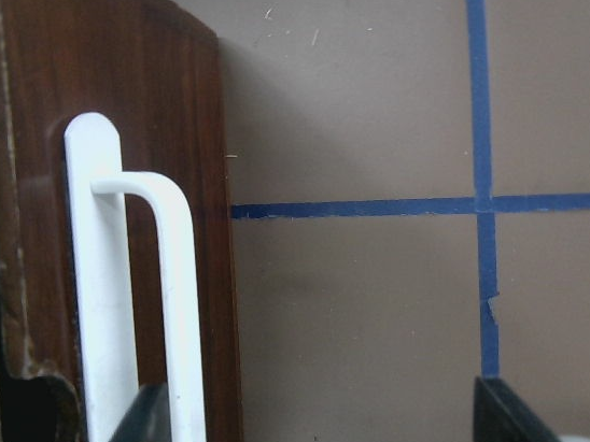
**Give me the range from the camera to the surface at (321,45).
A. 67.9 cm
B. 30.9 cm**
B

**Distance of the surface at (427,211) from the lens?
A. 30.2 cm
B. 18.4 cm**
A

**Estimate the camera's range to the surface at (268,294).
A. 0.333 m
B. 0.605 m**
A

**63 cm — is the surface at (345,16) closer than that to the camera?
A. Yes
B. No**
A

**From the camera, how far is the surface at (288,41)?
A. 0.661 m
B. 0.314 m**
B

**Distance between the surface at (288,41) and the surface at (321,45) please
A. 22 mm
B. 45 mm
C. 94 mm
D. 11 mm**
A

